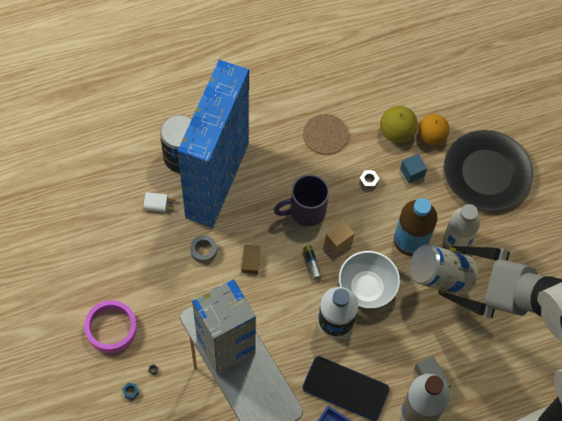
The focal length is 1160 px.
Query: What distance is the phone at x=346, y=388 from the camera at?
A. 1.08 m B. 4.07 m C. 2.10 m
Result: C.
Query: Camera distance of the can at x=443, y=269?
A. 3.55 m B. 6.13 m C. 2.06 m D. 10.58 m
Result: C.
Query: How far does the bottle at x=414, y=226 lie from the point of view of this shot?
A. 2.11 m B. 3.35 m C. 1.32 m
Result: A.
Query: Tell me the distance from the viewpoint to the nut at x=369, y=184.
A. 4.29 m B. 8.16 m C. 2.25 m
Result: C.
